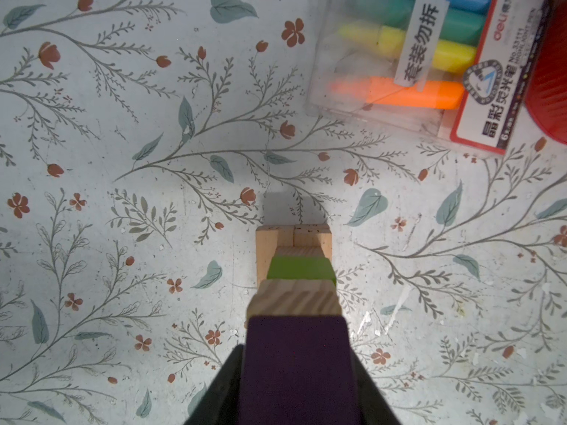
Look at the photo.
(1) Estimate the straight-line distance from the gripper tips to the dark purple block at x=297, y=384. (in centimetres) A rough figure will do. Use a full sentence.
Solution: From the fingertips, the distance to the dark purple block at x=297, y=384 comes to 3 cm.
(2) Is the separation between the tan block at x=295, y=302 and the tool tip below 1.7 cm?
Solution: no
